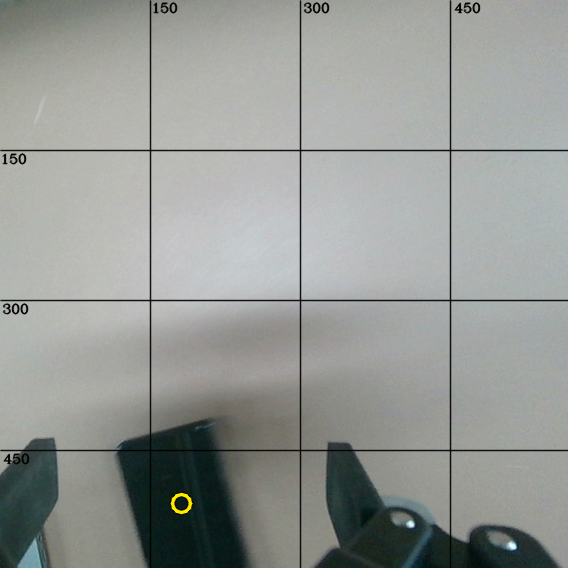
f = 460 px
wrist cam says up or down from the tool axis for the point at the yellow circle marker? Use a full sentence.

To point right at the point at the yellow circle marker, the image-frame shift for the gripper is down.

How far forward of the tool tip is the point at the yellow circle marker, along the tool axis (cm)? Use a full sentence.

Looking down the gripper's axis, the fingertips are behind the point at the yellow circle marker by 14.5cm.

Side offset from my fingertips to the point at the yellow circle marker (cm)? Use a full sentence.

The TCP must translate sideways to align with the point at the yellow circle marker, by 1.9cm left.

